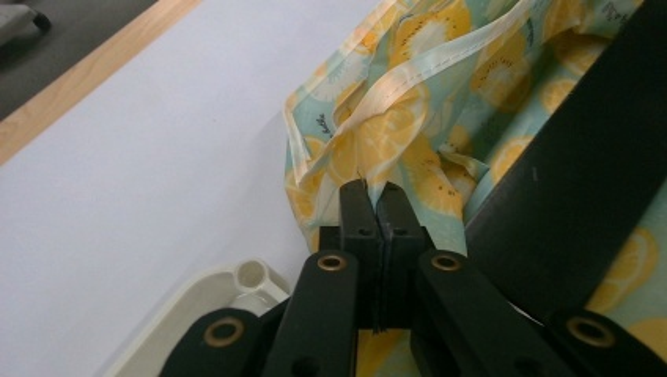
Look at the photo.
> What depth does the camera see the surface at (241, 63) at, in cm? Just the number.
32.8
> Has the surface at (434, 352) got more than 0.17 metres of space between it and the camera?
no
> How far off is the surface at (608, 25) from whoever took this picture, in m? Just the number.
0.189
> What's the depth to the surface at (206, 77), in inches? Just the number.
13.4
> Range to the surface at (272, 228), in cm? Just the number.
24.5
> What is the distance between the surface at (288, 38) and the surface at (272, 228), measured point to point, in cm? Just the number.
18.1
